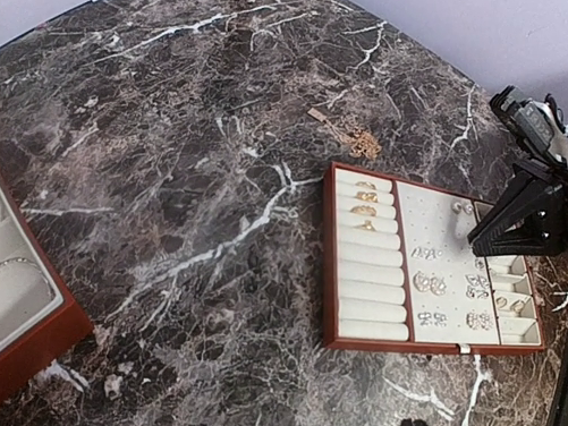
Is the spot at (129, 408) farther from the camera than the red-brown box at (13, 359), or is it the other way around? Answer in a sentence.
Measured from the camera, the farther of the spot at (129, 408) and the red-brown box at (13, 359) is the spot at (129, 408).

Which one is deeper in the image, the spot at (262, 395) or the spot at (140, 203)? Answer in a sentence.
Between the spot at (262, 395) and the spot at (140, 203), the one that lies farther from the camera is the spot at (140, 203).

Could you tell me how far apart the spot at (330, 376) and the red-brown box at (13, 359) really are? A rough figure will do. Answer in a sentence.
The direct distance between the spot at (330, 376) and the red-brown box at (13, 359) works out to 207 millimeters.

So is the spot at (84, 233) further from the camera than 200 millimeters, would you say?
yes

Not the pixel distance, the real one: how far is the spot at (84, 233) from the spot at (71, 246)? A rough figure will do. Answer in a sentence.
The spot at (71, 246) lies at a distance from the spot at (84, 233) of about 14 millimeters.

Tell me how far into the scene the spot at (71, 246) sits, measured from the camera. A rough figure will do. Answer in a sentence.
The range from the camera to the spot at (71, 246) is 259 millimeters.

